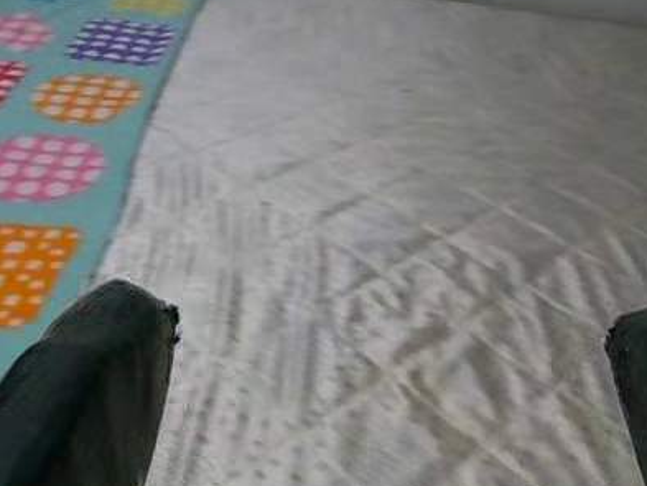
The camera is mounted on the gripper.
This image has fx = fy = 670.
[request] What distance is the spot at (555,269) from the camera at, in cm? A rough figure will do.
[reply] 67cm
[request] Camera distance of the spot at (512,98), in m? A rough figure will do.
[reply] 0.99m
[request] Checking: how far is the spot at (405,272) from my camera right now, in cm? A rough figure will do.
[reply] 64cm
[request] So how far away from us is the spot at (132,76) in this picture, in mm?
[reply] 909mm
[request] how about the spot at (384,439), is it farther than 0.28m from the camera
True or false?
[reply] true
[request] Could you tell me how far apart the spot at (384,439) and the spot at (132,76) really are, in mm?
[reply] 631mm
